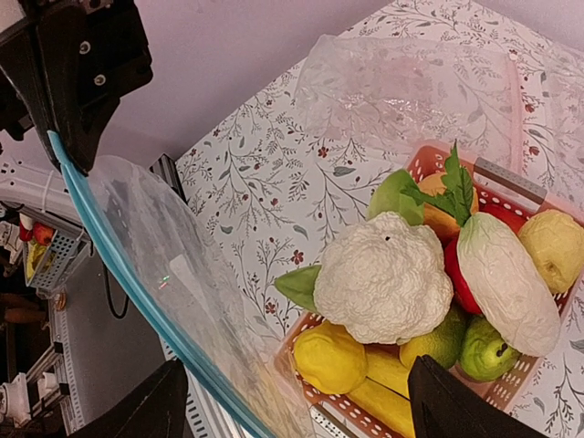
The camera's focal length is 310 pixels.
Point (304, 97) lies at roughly 527 millimeters from the camera.
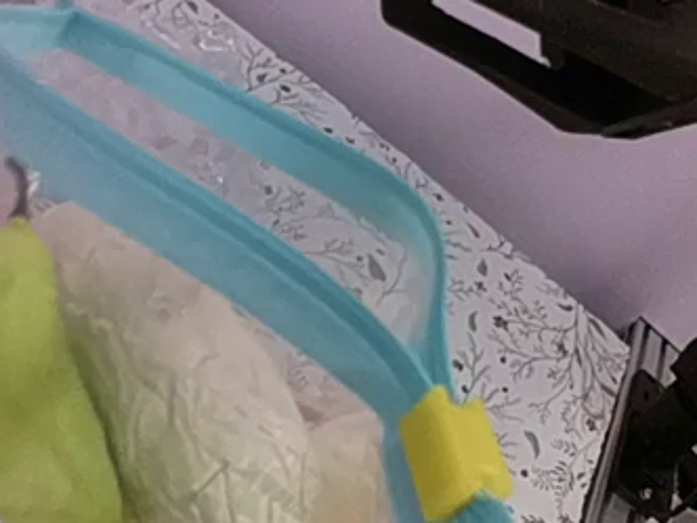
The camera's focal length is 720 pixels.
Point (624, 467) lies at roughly 575 millimeters from the camera.
